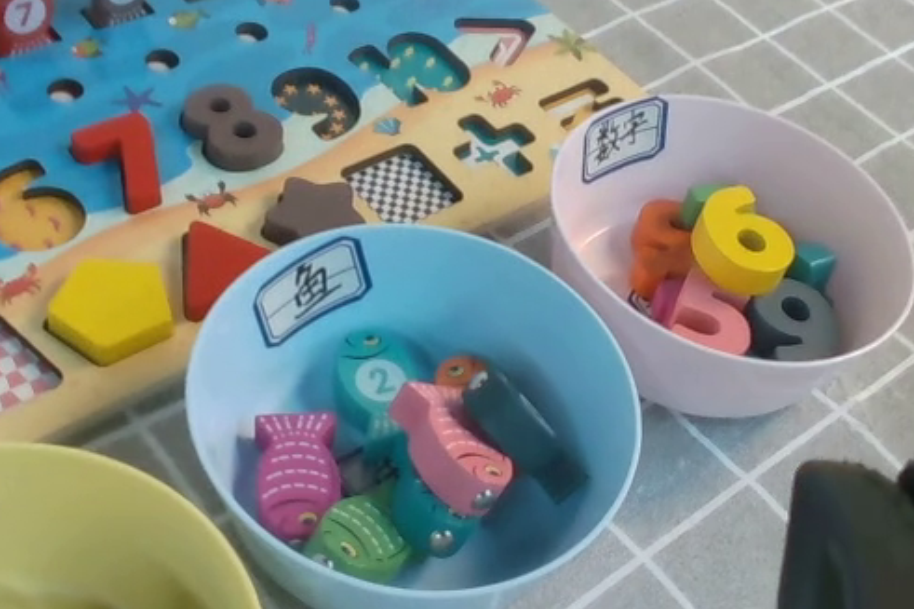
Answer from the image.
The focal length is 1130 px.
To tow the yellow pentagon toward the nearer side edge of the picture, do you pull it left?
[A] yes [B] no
A
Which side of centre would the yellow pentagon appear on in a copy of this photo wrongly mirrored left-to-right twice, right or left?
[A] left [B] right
A
